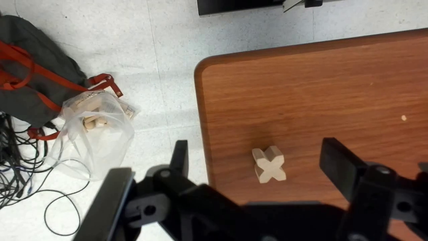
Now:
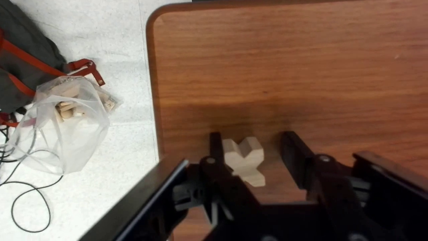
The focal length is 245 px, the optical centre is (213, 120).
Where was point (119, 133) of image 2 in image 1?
[138, 139]
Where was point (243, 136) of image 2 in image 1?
[267, 145]
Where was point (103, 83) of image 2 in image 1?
[121, 94]
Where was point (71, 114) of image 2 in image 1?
[93, 125]
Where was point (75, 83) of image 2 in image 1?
[98, 97]
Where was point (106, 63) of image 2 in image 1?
[123, 76]
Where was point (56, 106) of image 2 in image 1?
[83, 119]
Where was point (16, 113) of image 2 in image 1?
[44, 128]
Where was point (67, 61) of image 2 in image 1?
[88, 77]
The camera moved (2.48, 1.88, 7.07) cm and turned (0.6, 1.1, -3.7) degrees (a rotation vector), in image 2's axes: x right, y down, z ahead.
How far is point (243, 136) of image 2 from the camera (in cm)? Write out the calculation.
Same point in image 1: (267, 145)
Lens distortion: small
Without the rotation = (267, 145) rotated by (-0.6, -1.1, 3.7) degrees = (260, 151)
Disparity in x = 260 - 243 = 17 px
Pixels from centre = 260 - 213 = 47 px
Depth = (focal length × move right - pixels from centre × move ahead) / disparity = (245 × 2.48 - 47 × 7.07) / 17 = (607.6 - 332.29) / 17 = 275.31 / 17 = 16.2 cm
